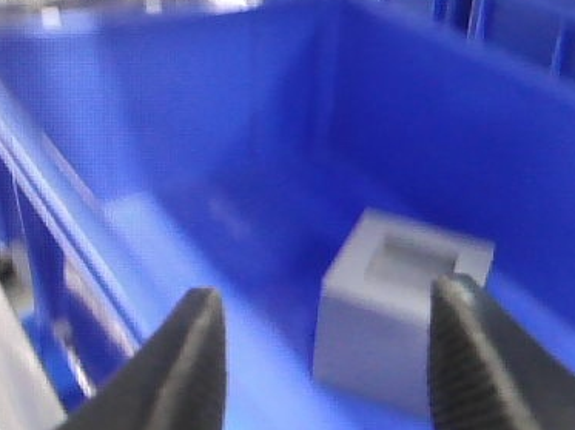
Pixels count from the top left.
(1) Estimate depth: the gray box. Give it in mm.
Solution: 446
